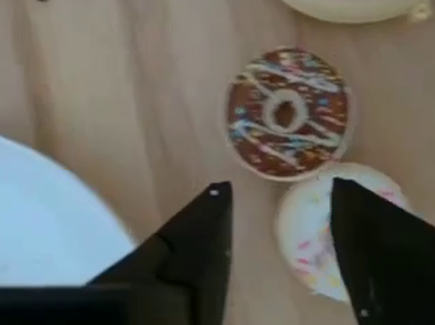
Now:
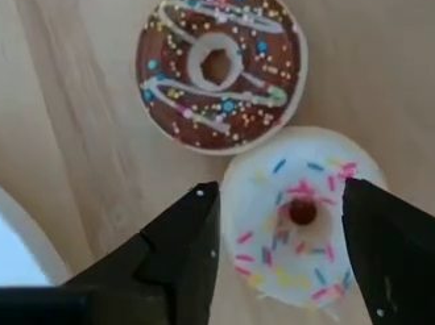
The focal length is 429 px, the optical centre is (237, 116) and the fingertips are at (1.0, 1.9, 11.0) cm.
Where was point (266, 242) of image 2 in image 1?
[318, 249]
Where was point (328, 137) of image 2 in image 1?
[367, 171]
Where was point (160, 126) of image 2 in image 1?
[241, 157]
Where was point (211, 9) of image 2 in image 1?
[286, 73]
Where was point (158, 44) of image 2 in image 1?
[245, 95]
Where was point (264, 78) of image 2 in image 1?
[324, 125]
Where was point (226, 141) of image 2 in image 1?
[291, 171]
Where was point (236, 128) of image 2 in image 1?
[301, 161]
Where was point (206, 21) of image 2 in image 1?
[281, 81]
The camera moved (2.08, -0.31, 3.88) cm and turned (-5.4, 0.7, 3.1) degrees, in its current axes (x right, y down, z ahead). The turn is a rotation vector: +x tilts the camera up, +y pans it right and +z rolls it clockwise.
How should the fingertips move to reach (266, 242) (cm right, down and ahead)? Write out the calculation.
Same point in image 1: (318, 249)
Lens distortion: small
With the camera's turn undone = (318, 249) rotated by (5.4, -0.7, -3.1) degrees = (317, 201)
Parallax in x = 317 - 266 = 51 px
Pixels from centre = 317 - 237 = 80 px
Depth = (focal length · move right - pixels from centre · move ahead) / parallax = (429 · 2.08 - 80 · 3.88) / 51 = (892.32 - 310.4) / 51 = 581.92 / 51 = 11.4 cm
Right of the camera = (x - centre x) · depth / focal length = (266 - 237) · 11.4 / 429 = 0.8 cm
Down from the camera = (y - centre y) · depth / focal length = (242 - 116) · 11.4 / 429 = 3.3 cm
Offset = (right, down, depth) - fingertips = (0.8, 3.3, 11.4) - (1.0, 1.9, 11.0) = (-0.2, 1.4, 0.4) cm
Between the fingers? maybe
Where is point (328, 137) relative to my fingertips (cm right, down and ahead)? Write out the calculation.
Same point in image 1: (367, 171)
Lens distortion: small
With the camera's turn undone = (367, 171) rotated by (5.4, -0.7, -3.1) degrees = (362, 123)
Parallax in x = 362 - 328 = 34 px
Pixels from centre = 362 - 237 = 125 px
Depth = (focal length · move right - pixels from centre · move ahead) / parallax = (429 · 2.08 - 125 · 3.88) / 34 = (892.32 - 485) / 34 = 407.32 / 34 = 12.0 cm
Right of the camera = (x - centre x) · depth / focal length = (328 - 237) · 12.0 / 429 = 2.5 cm
Down from the camera = (y - centre y) · depth / focal length = (137 - 116) · 12.0 / 429 = 0.6 cm
Offset = (right, down, depth) - fingertips = (2.5, 0.6, 12.0) - (1.0, 1.9, 11.0) = (1.5, -1.3, 1.0) cm
Between the fingers? maybe
